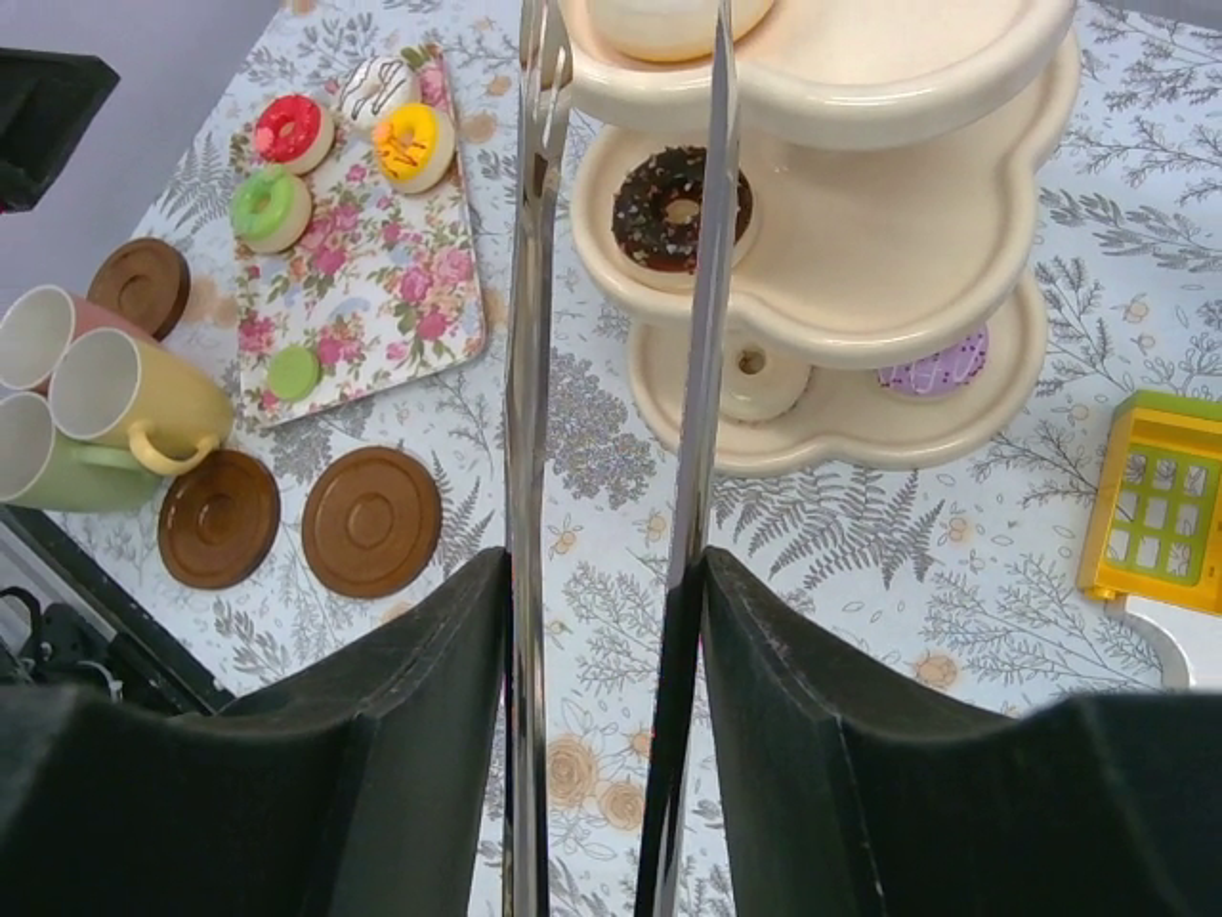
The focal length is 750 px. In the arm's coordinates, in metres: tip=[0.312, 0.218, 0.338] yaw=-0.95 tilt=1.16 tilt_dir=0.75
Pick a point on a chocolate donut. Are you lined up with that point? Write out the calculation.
Chocolate donut: pixel (655, 218)
Where the gripper would land, going straight down: (772, 638)
Error right in the image ≈ -0.025 m
Error up in the image ≈ 0.180 m
Image right, in the arm's axes = (cos(yaw), sin(yaw)) = (cos(-0.95), sin(-0.95)) = (0.582, -0.813)
Image up, in the arm's axes = (-sin(yaw), cos(yaw)) = (0.813, 0.582)
Move = error right * image right + error up * image up = -0.025 * (0.582, -0.813) + 0.180 * (0.813, 0.582) = (0.132, 0.125) m
Goal = tip + move = (0.312, 0.218) + (0.132, 0.125) = (0.444, 0.343) m
Distance to move = sqrt(0.132^2 + 0.125^2) = 0.182 m
Lined up (within 0.02 m)? 0.182 >= 0.02, so no
